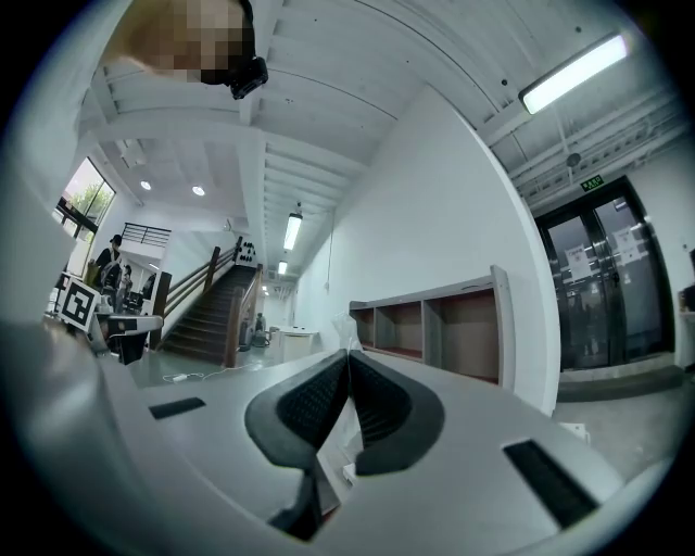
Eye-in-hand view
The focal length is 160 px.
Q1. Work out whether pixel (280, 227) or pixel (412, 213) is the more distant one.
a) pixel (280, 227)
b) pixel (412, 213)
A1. a

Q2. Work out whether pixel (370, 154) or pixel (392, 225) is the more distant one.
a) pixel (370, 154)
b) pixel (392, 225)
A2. a

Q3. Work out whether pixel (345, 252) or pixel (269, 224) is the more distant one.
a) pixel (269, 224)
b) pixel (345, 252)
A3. a

